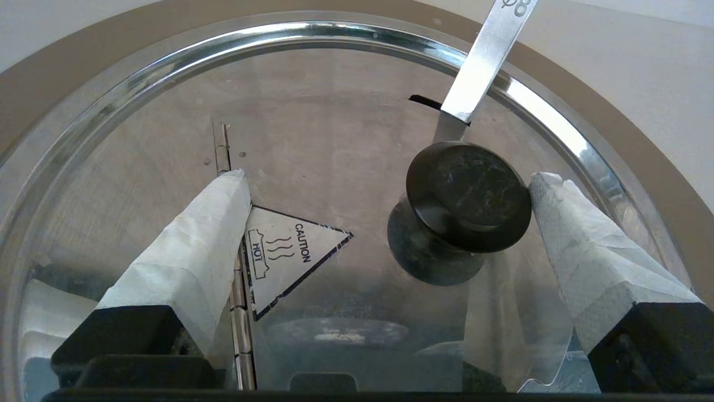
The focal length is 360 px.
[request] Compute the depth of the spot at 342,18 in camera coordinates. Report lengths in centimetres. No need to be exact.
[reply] about 19 centimetres
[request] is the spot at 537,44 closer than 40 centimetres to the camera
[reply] yes
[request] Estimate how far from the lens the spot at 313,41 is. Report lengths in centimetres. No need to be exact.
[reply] about 19 centimetres
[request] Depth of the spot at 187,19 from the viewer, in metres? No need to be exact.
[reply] about 0.18 metres
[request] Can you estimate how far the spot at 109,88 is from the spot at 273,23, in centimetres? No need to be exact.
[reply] about 8 centimetres
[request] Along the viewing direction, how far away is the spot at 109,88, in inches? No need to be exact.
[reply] about 6 inches
